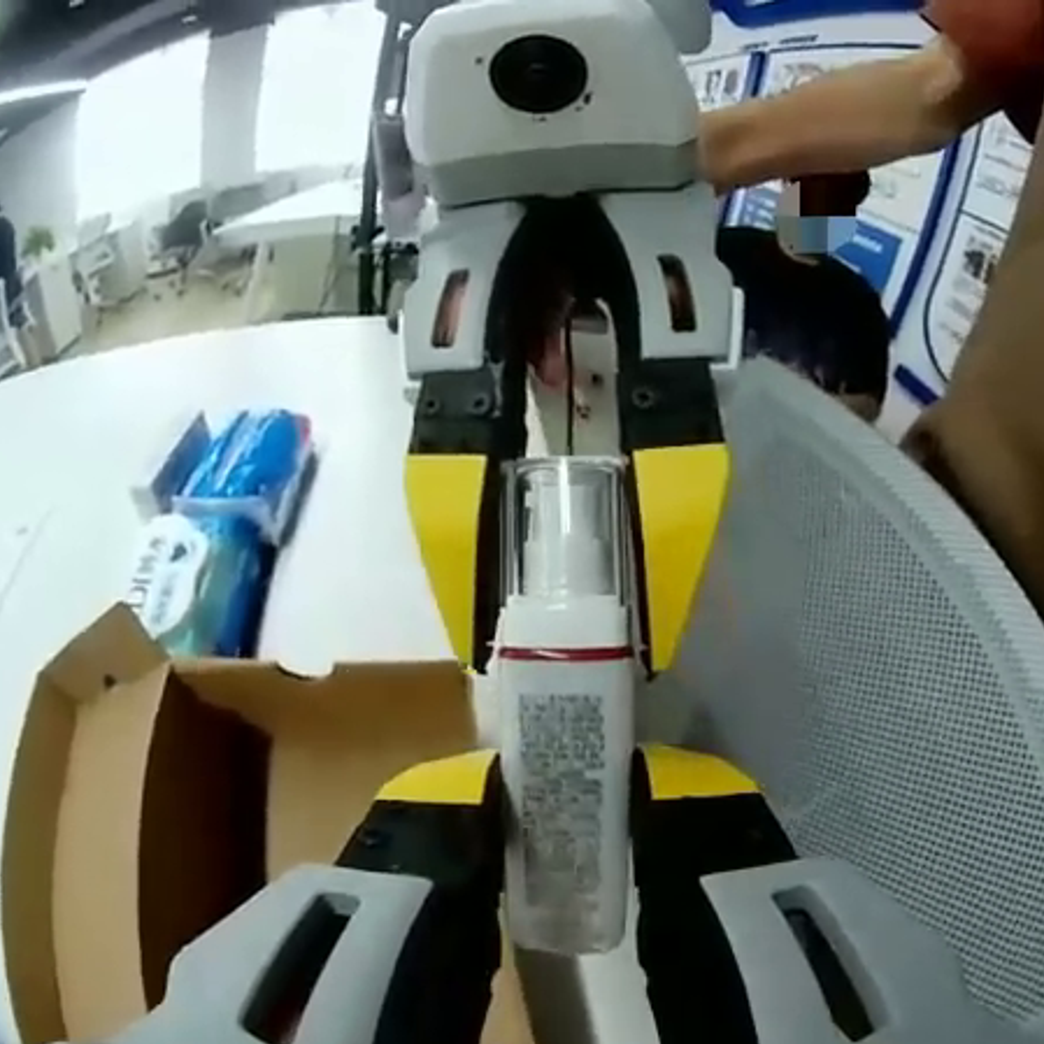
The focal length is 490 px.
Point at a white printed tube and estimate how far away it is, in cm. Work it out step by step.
Position in the image: (566, 661)
Opposite edges: (498, 706), (631, 706)
Apparent span = 631 − 498 = 133 px
Physical span ≈ 2.6 cm
Depth = focal length × physical span ÷ apparent span = 490 × 2.6 ÷ 133 = 9.6 cm
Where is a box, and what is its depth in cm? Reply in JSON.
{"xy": [173, 784], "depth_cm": 15.4}
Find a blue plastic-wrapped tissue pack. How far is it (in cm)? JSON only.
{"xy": [203, 559], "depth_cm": 24.9}
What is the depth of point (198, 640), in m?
0.225
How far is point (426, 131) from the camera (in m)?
0.090
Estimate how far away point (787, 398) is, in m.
0.258
